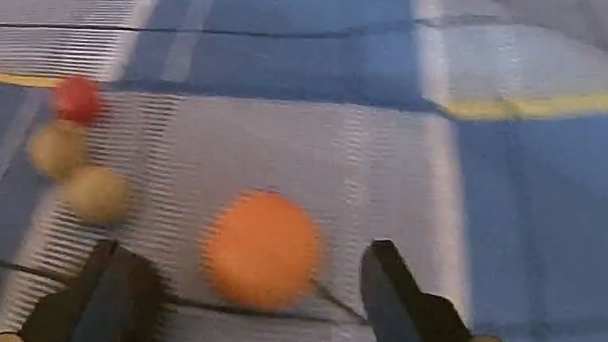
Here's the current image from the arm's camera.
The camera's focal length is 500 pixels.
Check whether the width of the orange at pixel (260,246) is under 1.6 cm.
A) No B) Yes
A
